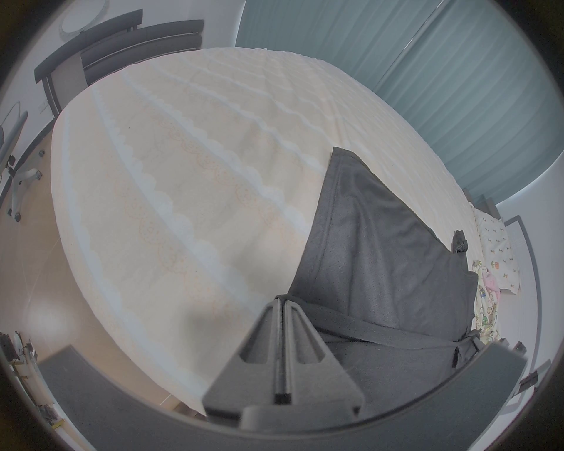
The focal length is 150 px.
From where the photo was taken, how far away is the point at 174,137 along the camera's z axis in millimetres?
132

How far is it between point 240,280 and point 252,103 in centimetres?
24.7

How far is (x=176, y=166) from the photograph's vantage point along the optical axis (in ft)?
0.40

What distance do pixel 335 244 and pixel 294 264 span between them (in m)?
0.04

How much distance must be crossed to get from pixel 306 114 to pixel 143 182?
10.18 inches

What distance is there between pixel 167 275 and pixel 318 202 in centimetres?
14.7

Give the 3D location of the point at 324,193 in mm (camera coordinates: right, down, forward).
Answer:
(46, -35, 158)

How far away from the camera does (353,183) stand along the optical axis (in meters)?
0.17

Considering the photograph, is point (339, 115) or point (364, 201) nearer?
point (364, 201)

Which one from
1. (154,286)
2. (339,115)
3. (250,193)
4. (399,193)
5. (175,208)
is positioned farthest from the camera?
(339,115)

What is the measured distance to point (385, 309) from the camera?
0.12m

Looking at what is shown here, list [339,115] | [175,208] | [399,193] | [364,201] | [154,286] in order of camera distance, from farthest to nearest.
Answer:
[339,115] → [399,193] → [364,201] → [175,208] → [154,286]

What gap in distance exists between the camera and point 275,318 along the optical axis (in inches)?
2.76

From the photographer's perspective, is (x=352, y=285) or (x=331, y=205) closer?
(x=352, y=285)

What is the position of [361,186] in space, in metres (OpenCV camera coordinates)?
(0.099, -0.048, 0.171)

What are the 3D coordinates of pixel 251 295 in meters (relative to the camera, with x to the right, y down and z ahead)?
(-0.021, 0.050, 0.103)

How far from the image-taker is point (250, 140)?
0.16 meters

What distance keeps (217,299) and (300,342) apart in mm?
66

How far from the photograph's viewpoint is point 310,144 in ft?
0.63

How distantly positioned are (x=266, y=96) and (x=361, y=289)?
316mm

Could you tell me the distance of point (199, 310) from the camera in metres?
0.09

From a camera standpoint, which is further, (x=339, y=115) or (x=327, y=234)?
(x=339, y=115)

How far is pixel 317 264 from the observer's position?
0.405 ft
